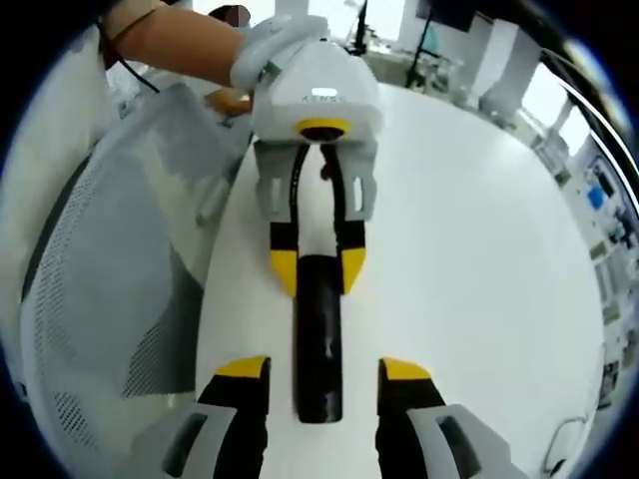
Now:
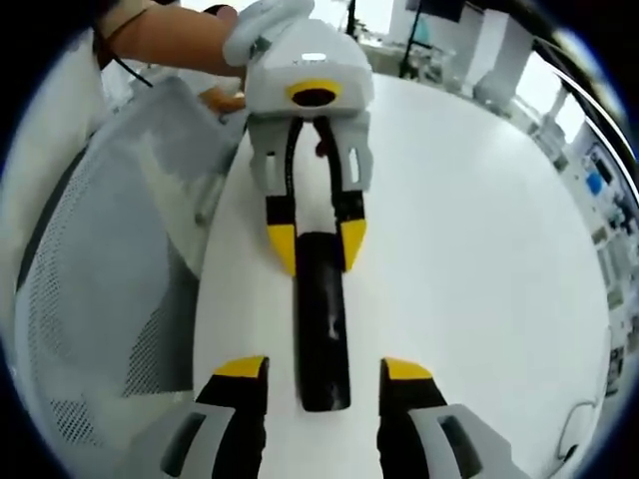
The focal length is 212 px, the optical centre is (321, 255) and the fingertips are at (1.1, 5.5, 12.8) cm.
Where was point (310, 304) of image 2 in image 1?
[308, 326]
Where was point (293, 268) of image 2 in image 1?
[293, 291]
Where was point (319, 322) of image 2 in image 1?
[316, 343]
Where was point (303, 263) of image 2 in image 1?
[303, 285]
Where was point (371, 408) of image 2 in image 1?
[369, 411]
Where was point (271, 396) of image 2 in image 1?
[272, 397]
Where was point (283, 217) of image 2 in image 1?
[286, 243]
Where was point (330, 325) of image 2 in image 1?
[327, 346]
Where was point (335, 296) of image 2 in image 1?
[333, 319]
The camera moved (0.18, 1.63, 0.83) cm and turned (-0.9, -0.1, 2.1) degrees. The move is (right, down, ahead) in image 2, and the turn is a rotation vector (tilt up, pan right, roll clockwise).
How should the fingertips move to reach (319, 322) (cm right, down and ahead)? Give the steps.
In image 1: (316, 343)
Lens distortion: too large to triangulate
Estimated depth ≈ 16.4 cm
Right of the camera ≈ -0.2 cm
Down from the camera ≈ 5.4 cm
From the fingertips = (right, down, depth) - fingertips = (-0.2, 5.4, 16.4) - (1.1, 5.5, 12.8) = (-1.3, -0.1, 3.6) cm
Between the fingers? no
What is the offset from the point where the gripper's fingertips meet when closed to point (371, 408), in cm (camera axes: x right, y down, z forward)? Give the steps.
In image 1: (369, 411)
Lens distortion: too large to triangulate
Estimated depth ≈ 14.9 cm
Right of the camera ≈ 4.5 cm
Down from the camera ≈ 13.7 cm
From the fingertips = (right, down, depth) - fingertips = (4.5, 13.7, 14.9) - (1.1, 5.5, 12.8) = (3.4, 8.2, 2.1) cm
Between the fingers? no
